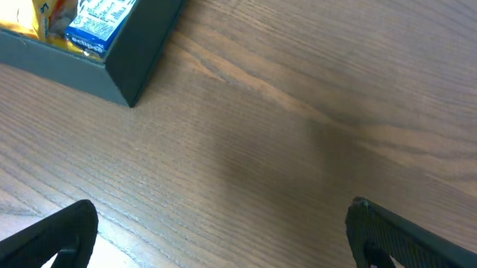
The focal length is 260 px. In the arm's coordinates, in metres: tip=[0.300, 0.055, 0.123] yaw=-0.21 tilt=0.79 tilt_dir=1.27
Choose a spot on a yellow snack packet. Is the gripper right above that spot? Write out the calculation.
Yellow snack packet: at (17, 7)
Spot straight below the gripper: (205, 219)
Offset right in the picture ≈ -0.141 m
Offset up in the picture ≈ 0.141 m
Picture right, in the arm's axes = (cos(yaw), sin(yaw)) = (cos(-0.21), sin(-0.21)) = (0.978, -0.208)
Picture up, in the arm's axes = (-sin(yaw), cos(yaw)) = (0.208, 0.978)
Move = offset right × picture right + offset up × picture up = -0.141 × (0.978, -0.208) + 0.141 × (0.208, 0.978) = (-0.109, 0.167) m
Goal = tip + move = (0.300, 0.055) + (-0.109, 0.167) = (0.191, 0.222) m
Distance to move = √((-0.109)² + 0.167²) = 0.199 m
Lined up (within 0.02 m)? 0.199 ≥ 0.02, so no
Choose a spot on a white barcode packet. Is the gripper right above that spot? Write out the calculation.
White barcode packet: at (92, 29)
Spot straight below the gripper: (205, 219)
Offset right in the picture ≈ -0.089 m
Offset up in the picture ≈ 0.131 m
Picture right, in the arm's axes = (cos(yaw), sin(yaw)) = (cos(-0.21), sin(-0.21)) = (0.978, -0.208)
Picture up, in the arm's axes = (-sin(yaw), cos(yaw)) = (0.208, 0.978)
Move = offset right × picture right + offset up × picture up = -0.089 × (0.978, -0.208) + 0.131 × (0.208, 0.978) = (-0.060, 0.147) m
Goal = tip + move = (0.300, 0.055) + (-0.060, 0.147) = (0.240, 0.202) m
Distance to move = √((-0.060)² + 0.147²) = 0.159 m
Lined up (within 0.02 m)? 0.159 ≥ 0.02, so no
